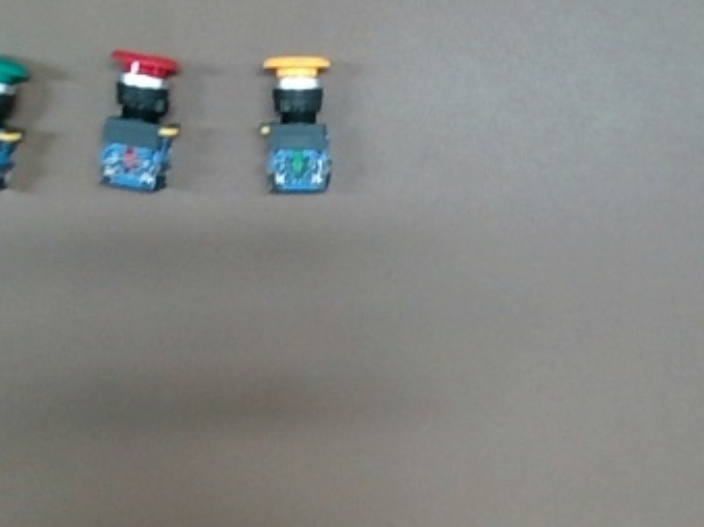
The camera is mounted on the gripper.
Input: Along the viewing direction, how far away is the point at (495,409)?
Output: 51.9 cm
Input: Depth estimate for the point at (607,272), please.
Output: 50.5 cm
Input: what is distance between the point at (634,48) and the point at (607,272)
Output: 13.8 cm
